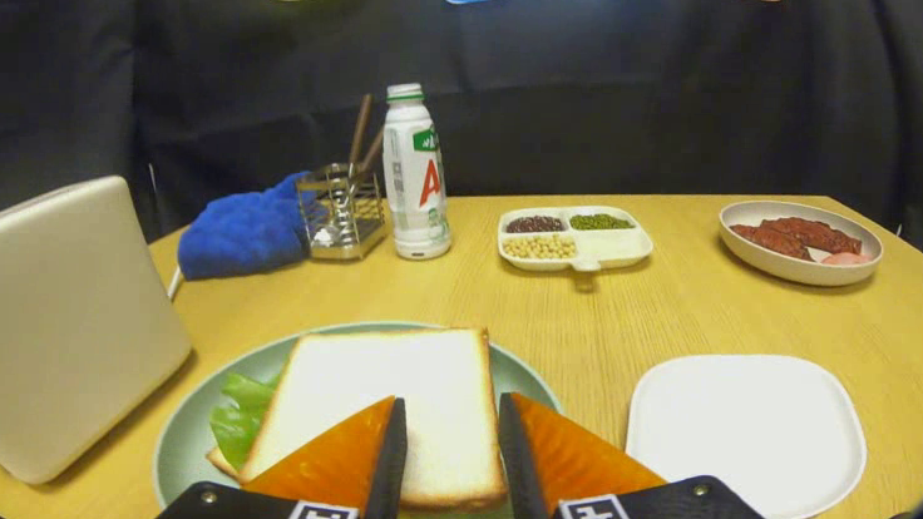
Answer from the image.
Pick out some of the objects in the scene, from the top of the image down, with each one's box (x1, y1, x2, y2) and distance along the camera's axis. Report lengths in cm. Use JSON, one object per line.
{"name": "white bottle", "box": [382, 84, 451, 260], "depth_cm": 41.4}
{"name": "metal utensil holder", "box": [296, 163, 388, 260], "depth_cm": 46.4}
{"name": "blue cloth", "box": [178, 172, 307, 280], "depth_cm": 42.4}
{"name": "white divided tray", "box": [498, 206, 653, 272], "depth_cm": 39.6}
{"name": "sandwich", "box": [208, 328, 507, 511], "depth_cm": 16.7}

